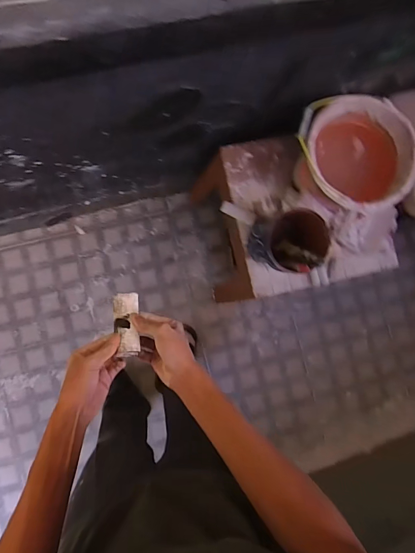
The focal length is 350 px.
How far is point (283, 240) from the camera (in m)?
0.84
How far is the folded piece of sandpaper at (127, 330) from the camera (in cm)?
53.5
